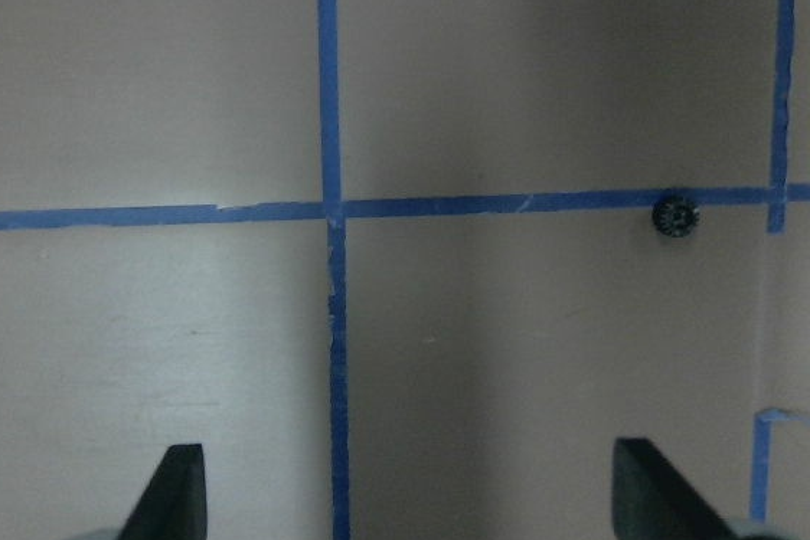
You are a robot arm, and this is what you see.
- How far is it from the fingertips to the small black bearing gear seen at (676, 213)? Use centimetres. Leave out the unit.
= 26.3
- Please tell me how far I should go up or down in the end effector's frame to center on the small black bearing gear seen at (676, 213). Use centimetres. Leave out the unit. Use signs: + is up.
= 3.6
